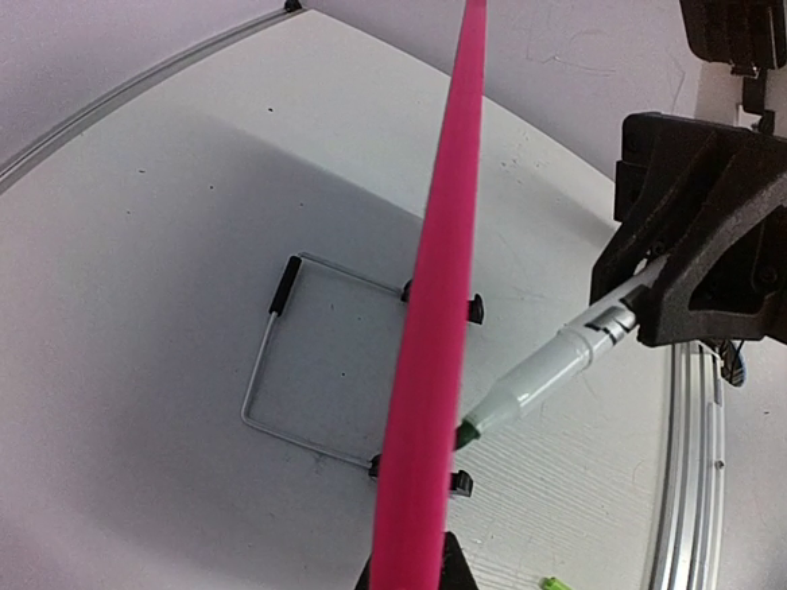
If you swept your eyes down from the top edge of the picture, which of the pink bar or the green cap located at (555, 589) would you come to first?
the pink bar
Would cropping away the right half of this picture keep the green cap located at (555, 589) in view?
no
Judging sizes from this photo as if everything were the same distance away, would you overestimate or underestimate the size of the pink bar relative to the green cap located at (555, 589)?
overestimate
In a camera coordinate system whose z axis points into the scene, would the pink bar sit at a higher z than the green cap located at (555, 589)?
no
